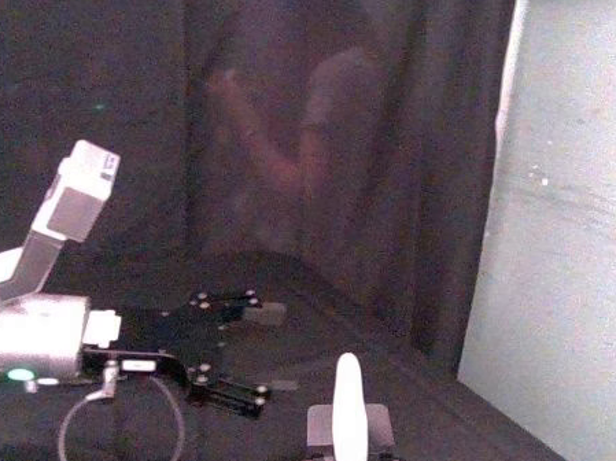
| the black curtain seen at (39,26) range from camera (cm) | 68 |
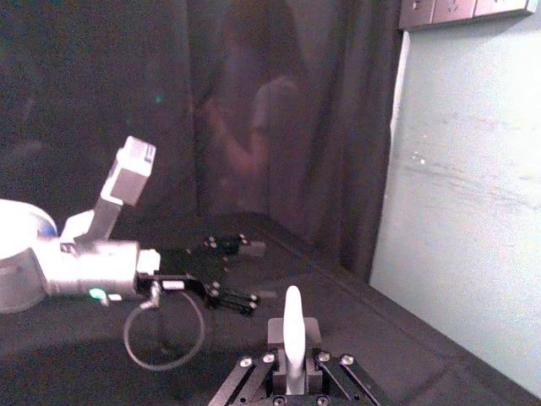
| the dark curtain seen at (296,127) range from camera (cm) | 84 |
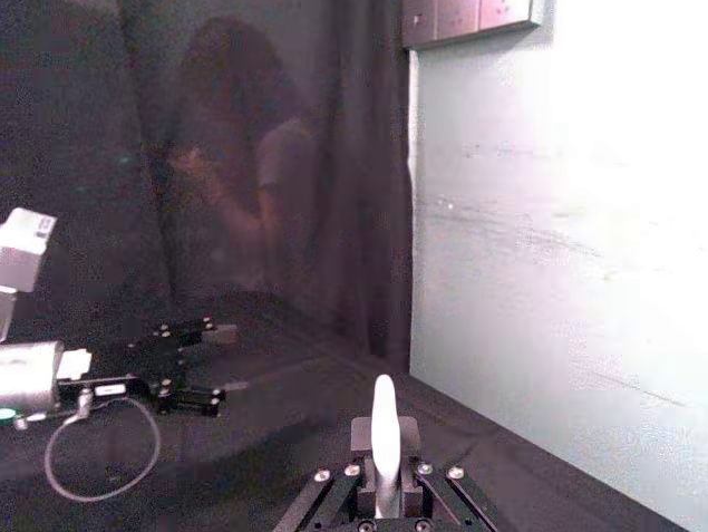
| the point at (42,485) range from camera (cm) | 41 |
